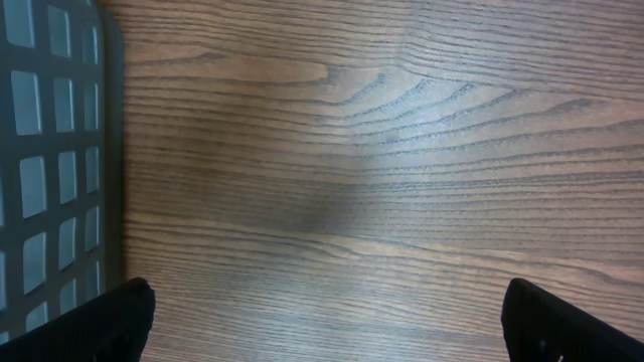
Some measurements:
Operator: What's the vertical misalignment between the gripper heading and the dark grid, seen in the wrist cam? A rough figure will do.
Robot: up 6 centimetres
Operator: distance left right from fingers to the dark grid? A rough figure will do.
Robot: left 12 centimetres
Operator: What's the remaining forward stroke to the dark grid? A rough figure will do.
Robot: 7 centimetres
